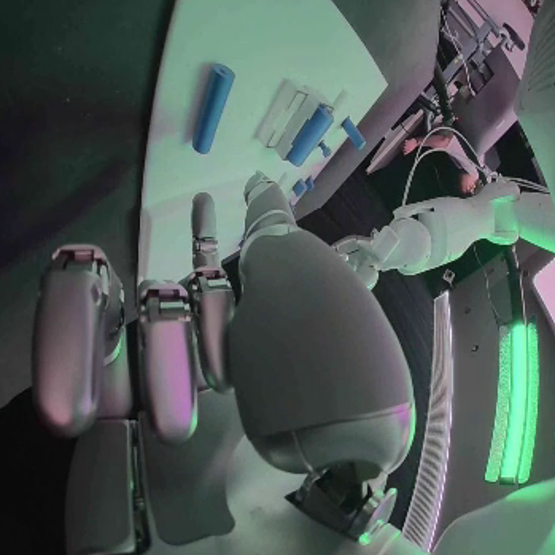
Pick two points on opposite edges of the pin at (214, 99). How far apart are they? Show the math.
True size ≈ 4.8 cm
Opposite edges: (199, 153), (224, 66)
Size in the image = √((224 − 199)² + (153 − 66)²) = 91 px
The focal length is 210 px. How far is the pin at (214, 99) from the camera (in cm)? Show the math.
Depth = focal length × true size ÷ size in the image = 210 × 4.8 ÷ 91 = 11.1 cm
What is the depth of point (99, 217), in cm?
13.7
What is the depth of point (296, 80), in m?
0.158
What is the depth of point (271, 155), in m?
0.238
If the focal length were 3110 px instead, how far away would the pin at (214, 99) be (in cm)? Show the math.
Depth = focal length × true size ÷ size in the image = 3110 × 4.8 ÷ 91 = 164.0 cm
